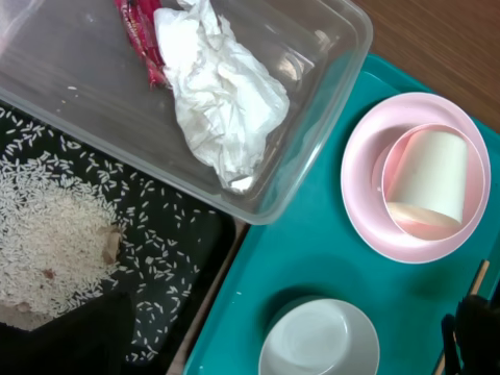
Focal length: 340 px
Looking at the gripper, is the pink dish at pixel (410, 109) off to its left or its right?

right

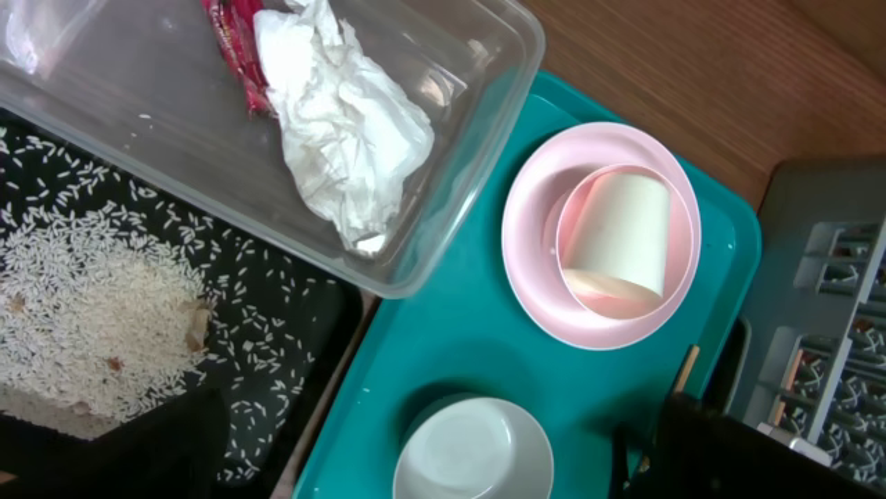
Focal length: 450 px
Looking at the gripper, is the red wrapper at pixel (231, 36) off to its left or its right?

left

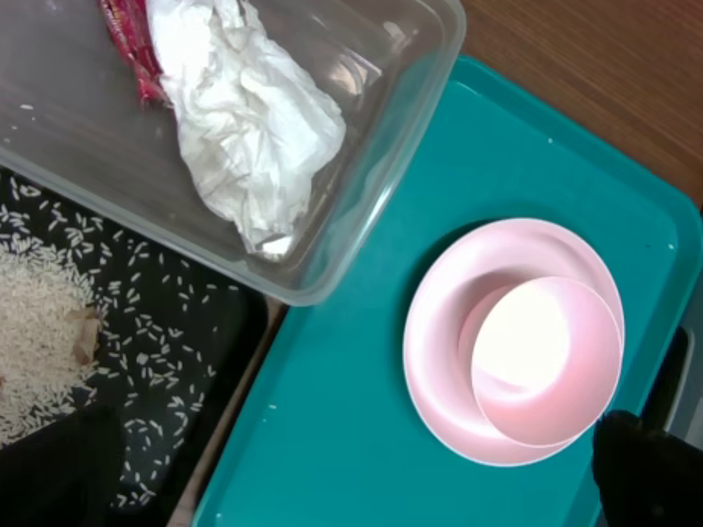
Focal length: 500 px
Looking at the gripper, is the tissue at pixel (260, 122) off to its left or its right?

left

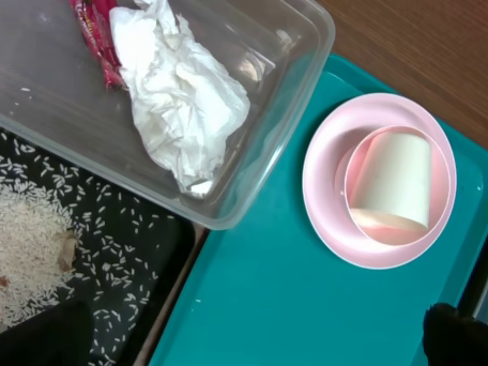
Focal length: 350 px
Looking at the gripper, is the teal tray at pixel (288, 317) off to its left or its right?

right

